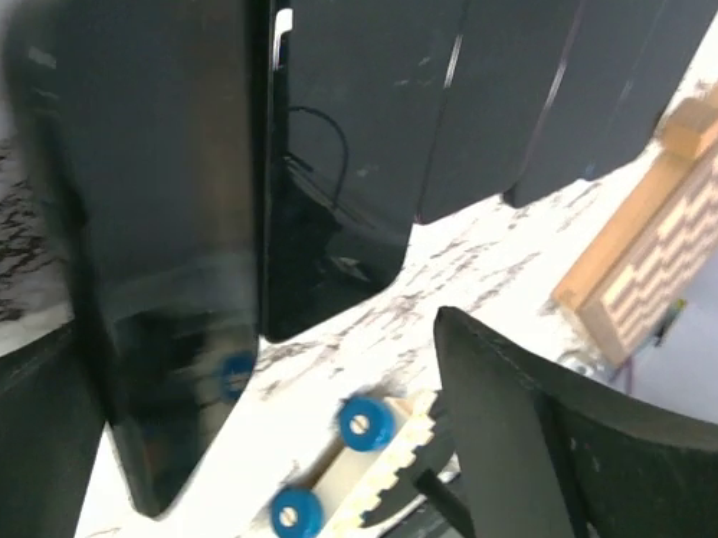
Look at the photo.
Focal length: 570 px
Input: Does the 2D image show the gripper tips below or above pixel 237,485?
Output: Above.
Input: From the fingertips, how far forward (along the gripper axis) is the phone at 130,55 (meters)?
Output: Roughly 0.013 m.
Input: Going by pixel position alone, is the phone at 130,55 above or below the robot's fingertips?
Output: Above.
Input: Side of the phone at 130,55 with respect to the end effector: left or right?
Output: Left.
